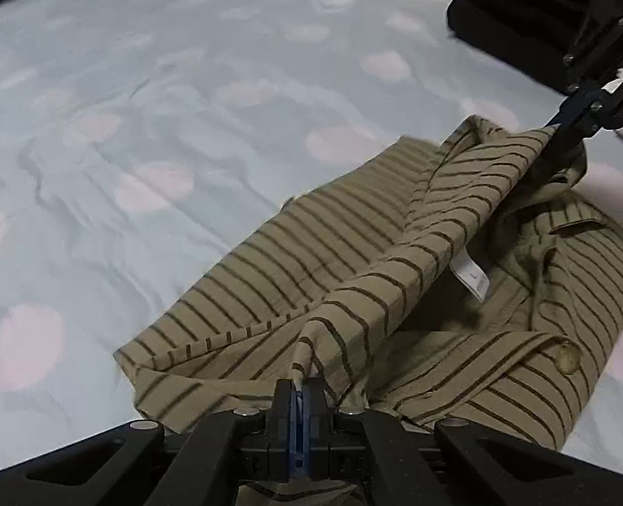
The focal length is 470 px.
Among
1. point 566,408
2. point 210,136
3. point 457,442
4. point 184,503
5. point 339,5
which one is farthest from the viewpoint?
point 339,5

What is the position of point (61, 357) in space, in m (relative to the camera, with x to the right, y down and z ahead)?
(-0.163, 0.067, 0.275)

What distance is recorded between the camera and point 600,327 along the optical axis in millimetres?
239

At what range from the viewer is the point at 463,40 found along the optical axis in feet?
1.951

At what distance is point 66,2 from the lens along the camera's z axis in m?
0.826

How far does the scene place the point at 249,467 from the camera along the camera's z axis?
0.093 meters

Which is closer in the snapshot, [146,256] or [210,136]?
[146,256]

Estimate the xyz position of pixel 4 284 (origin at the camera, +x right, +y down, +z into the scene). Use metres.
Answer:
(-0.239, 0.021, 0.314)

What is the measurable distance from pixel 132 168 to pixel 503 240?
0.313 m

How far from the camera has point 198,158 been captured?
0.413m

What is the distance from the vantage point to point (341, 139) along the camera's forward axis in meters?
0.436

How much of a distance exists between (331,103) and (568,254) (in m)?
0.301

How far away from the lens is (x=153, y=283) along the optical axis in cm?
31.5

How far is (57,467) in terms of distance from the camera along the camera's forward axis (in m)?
0.072

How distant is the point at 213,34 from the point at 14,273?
0.447m

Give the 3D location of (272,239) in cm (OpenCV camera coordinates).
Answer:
(-2.4, -0.8, 28.7)

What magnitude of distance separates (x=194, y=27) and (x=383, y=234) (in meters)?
0.516

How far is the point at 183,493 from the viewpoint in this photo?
6.7 cm

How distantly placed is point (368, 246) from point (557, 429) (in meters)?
0.153

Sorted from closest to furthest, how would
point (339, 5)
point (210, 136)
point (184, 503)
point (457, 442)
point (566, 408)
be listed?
1. point (184, 503)
2. point (457, 442)
3. point (566, 408)
4. point (210, 136)
5. point (339, 5)

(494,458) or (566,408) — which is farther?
(566,408)

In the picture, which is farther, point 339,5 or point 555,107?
point 339,5

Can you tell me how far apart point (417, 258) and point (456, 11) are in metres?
0.530
